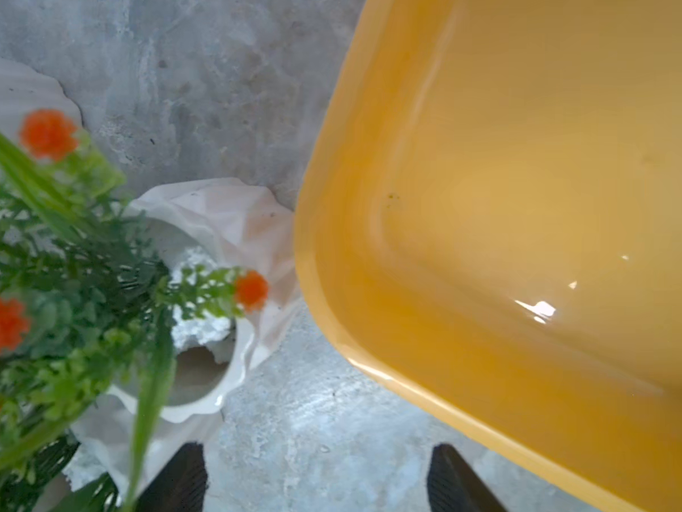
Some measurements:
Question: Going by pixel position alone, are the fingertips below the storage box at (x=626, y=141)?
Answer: Yes.

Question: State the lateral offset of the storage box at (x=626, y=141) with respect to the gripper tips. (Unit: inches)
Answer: 5.3 inches to the right, roughly.

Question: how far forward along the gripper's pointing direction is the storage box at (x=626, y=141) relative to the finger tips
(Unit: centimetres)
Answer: 11.3 centimetres in the pointing direction.

